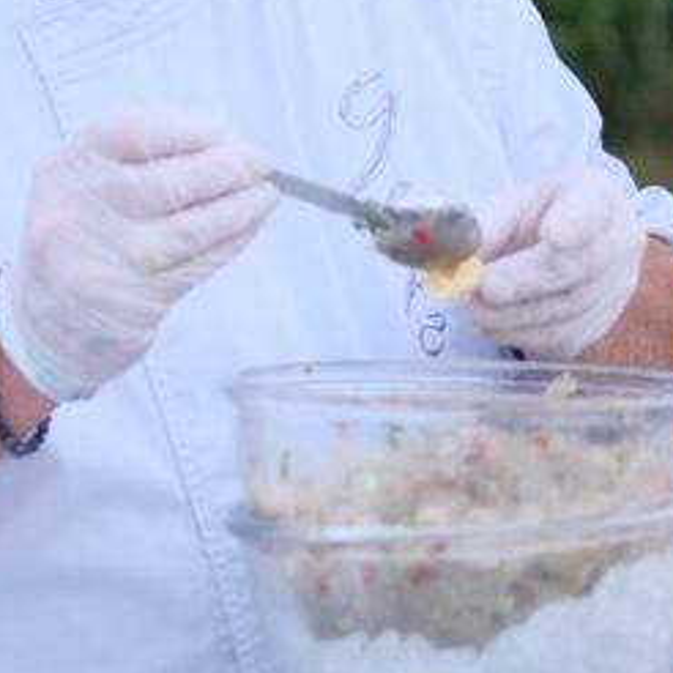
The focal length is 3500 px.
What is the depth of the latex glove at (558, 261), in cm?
153.0
